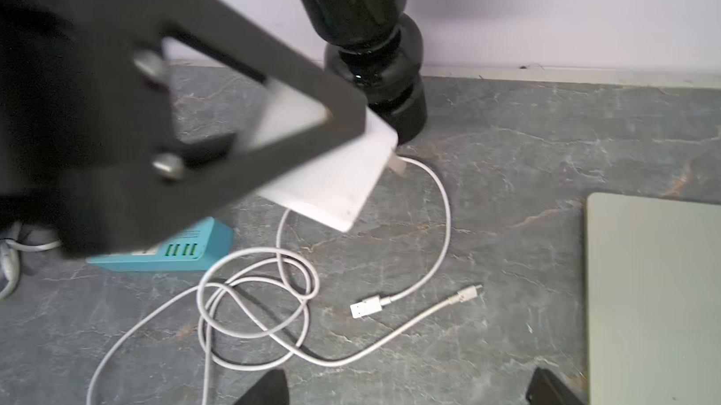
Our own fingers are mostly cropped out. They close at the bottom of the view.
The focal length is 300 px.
Input: fingertips to the blue power strip, forward component along the tool axis only?
Options: 114 mm | 208 mm
Output: 208 mm
Input: How far laterally do the gripper fingers have to travel to be aligned with the blue power strip?
Options: 217 mm to the right | 217 mm to the left
Output: 217 mm to the left
